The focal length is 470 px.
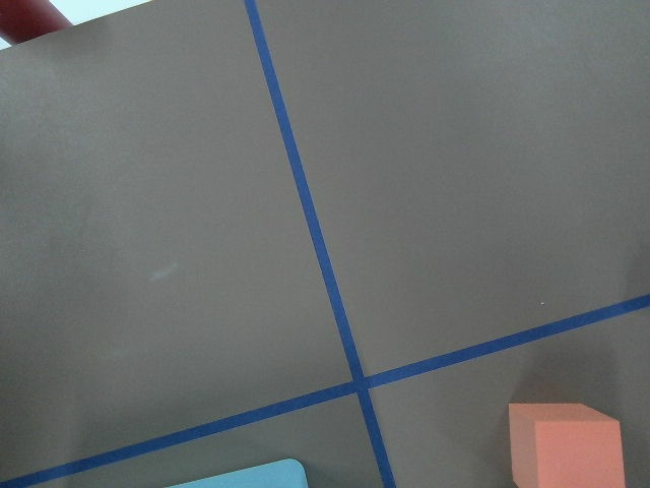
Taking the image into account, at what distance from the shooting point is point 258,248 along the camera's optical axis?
0.425 m

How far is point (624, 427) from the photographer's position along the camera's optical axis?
39.1cm

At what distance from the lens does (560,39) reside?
0.430 metres

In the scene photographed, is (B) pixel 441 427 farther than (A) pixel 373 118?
No

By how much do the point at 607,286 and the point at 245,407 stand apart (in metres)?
0.330

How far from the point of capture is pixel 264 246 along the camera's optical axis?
0.425 metres

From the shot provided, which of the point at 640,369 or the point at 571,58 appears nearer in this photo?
the point at 640,369

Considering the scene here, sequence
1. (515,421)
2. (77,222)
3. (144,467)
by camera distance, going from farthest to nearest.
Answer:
1. (77,222)
2. (144,467)
3. (515,421)

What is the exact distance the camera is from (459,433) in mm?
398

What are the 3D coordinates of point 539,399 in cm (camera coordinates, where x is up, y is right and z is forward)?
(-12.9, 18.1, 39.7)

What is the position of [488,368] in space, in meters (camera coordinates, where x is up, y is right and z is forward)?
(-0.105, 0.139, 0.402)

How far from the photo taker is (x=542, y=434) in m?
0.337

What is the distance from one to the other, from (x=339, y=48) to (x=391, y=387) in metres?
0.312

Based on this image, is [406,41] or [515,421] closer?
[515,421]

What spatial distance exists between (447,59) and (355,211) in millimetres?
165

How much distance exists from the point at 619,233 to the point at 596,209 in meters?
0.027

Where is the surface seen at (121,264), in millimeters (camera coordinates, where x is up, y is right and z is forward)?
(-17, -186, 430)

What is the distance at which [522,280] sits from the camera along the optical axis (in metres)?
0.409

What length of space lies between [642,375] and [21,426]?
1.774ft

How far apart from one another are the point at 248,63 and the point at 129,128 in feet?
0.418

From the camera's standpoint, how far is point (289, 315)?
0.417 metres

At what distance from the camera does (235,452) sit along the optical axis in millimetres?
406

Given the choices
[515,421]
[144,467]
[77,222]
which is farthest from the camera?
[77,222]
